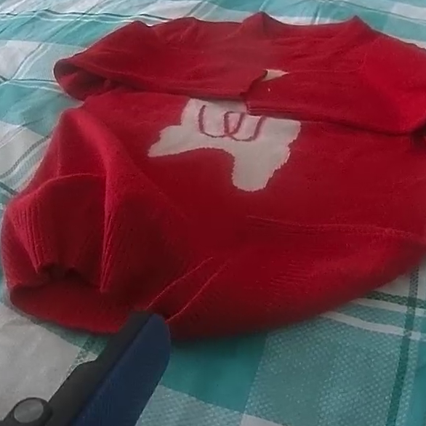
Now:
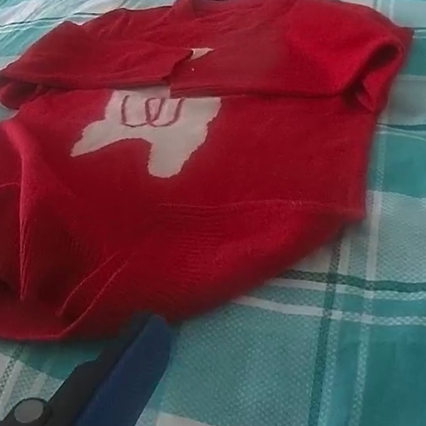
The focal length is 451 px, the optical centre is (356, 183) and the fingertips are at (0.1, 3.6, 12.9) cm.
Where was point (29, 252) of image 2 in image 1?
[114, 247]
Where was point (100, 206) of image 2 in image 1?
[186, 210]
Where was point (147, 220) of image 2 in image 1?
[236, 230]
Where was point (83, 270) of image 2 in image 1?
[173, 271]
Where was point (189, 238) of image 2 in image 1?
[281, 252]
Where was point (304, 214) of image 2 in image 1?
[390, 243]
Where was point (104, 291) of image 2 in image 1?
[200, 293]
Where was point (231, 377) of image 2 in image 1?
[314, 386]
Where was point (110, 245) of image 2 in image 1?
[201, 250]
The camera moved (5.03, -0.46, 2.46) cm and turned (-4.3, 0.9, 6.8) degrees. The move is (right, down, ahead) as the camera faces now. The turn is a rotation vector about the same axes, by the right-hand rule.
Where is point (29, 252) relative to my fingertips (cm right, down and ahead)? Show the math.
Same point in image 1: (114, 247)
Lens distortion: too large to triangulate
Depth ≈ 20.8 cm
Right of the camera ≈ -19.0 cm
Down from the camera ≈ 4.0 cm
From the fingertips = (right, down, depth) − fingertips = (-19.0, 4.0, 20.8) − (0.1, 3.6, 12.9) = (-19.1, 0.4, 7.9) cm
Would the fingertips close on that exact spot? no
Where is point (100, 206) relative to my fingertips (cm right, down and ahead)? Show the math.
Same point in image 1: (186, 210)
Lens distortion: too large to triangulate
Depth ≈ 26.2 cm
Right of the camera ≈ -16.9 cm
Down from the camera ≈ 1.5 cm
From the fingertips = (right, down, depth) − fingertips = (-16.9, 1.5, 26.2) − (0.1, 3.6, 12.9) = (-17.0, -2.1, 13.3) cm
Would the fingertips close on that exact spot? no
